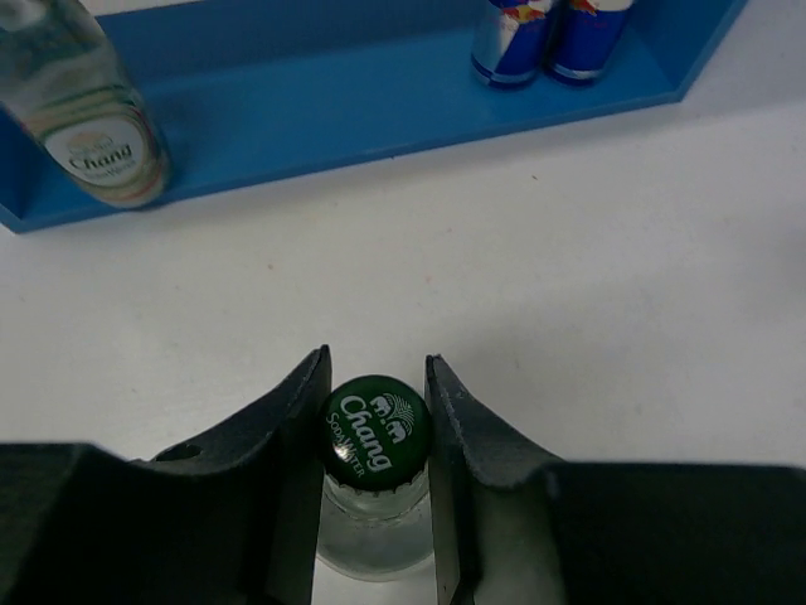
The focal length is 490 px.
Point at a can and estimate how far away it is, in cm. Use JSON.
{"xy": [513, 30], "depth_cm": 33.0}
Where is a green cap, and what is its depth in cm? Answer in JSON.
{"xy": [375, 421], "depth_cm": 9.2}
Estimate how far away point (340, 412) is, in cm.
9.5
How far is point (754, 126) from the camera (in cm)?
38.6
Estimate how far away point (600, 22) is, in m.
0.329
